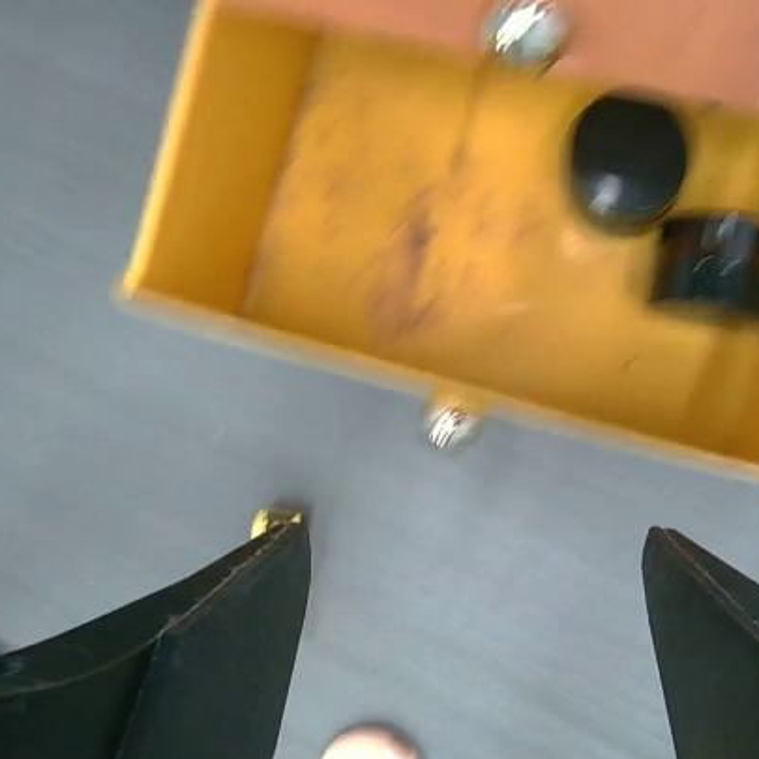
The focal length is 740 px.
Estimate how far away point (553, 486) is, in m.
0.392
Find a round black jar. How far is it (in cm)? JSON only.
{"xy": [626, 160], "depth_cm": 24.8}
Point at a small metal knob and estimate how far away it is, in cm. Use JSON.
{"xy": [452, 424], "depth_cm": 25.4}
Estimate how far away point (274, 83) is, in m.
0.273
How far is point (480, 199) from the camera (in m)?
0.290
